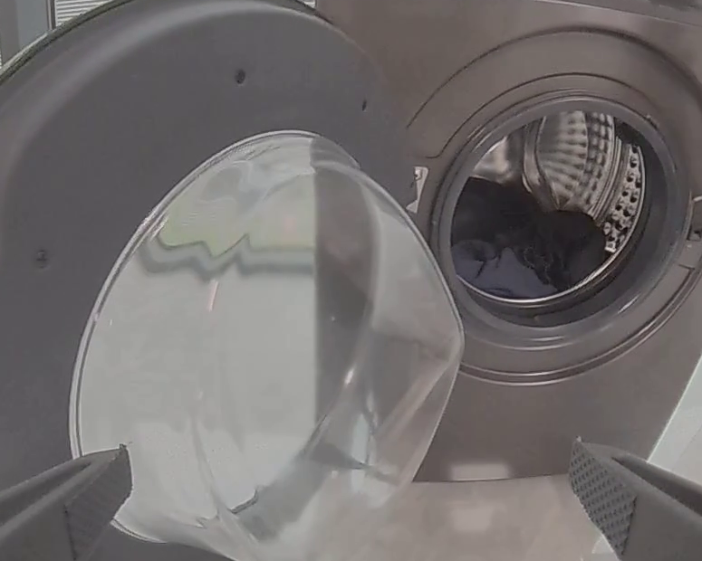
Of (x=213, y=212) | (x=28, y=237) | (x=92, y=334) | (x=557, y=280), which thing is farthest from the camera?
(x=557, y=280)

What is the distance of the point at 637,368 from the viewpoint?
24.73 inches

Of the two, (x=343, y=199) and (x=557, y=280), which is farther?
(x=557, y=280)

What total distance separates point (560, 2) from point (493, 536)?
28.30 inches

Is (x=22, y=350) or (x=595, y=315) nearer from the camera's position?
(x=22, y=350)

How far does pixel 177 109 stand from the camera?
19.4cm

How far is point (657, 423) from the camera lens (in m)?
0.697

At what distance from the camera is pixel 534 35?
0.409 meters

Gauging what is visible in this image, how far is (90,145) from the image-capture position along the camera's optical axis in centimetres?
16.4

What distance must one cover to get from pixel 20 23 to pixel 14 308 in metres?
1.178

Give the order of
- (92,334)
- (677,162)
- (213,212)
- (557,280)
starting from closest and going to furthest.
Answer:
1. (92,334)
2. (213,212)
3. (677,162)
4. (557,280)

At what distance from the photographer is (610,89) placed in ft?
1.446

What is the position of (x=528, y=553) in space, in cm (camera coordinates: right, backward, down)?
(26.3, -63.8, 41.4)

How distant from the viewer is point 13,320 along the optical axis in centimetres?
15.9

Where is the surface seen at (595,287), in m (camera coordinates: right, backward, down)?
(0.348, -0.629, 0.016)

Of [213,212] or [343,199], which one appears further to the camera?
[343,199]

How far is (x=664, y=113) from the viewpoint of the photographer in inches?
17.83

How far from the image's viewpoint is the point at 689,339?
0.607 meters

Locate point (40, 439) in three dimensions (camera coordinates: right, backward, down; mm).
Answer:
(-138, -185, 75)

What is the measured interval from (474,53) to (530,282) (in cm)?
37.8

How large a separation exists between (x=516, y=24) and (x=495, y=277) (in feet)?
1.241

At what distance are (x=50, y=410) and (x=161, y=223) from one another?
100mm

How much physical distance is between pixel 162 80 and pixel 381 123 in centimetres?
20.5
